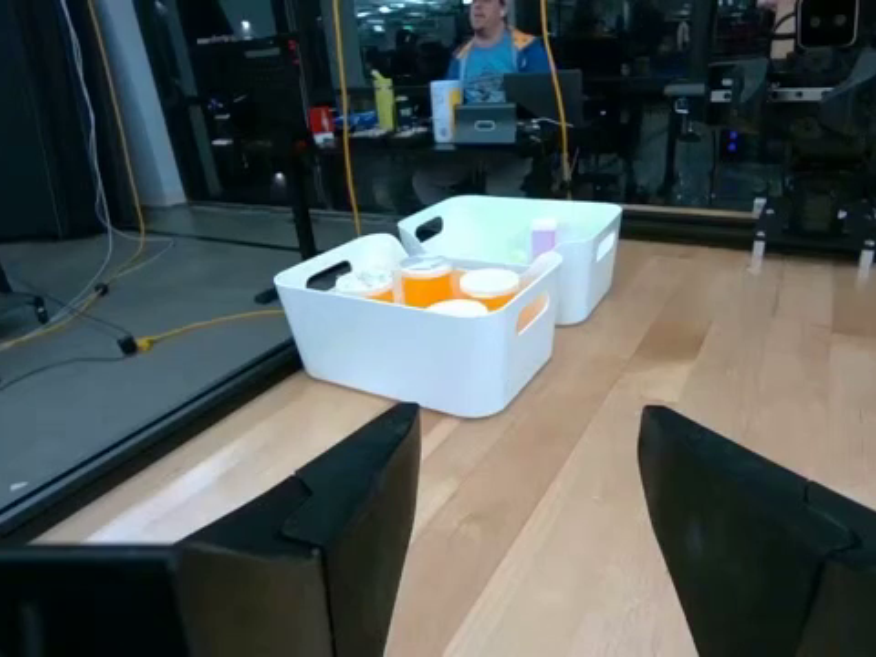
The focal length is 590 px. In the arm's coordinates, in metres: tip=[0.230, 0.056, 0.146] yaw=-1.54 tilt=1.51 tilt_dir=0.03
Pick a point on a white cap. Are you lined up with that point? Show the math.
White cap: pixel (484, 283)
Where the gripper would land if lowered vertically: below the image
Gap right in the image ≈ -0.008 m
Gap up in the image ≈ 0.347 m
Image right, in the arm's axes = (cos(yaw), sin(yaw)) = (cos(-1.54), sin(-1.54)) = (0.031, -1.000)
Image up, in the arm's axes = (-sin(yaw), cos(yaw)) = (1.000, 0.031)
Move = gap right * image right + gap up * image up = -0.008 * (0.031, -1.000) + 0.347 * (1.000, 0.031) = (0.347, 0.019) m
New position = tip + move = (0.230, 0.056) + (0.347, 0.019) = (0.577, 0.075) m
Distance to move = sqrt(0.347^2 + 0.019^2) = 0.348 m
Lined up (within 0.02 m)? 0.348 >= 0.02, so no
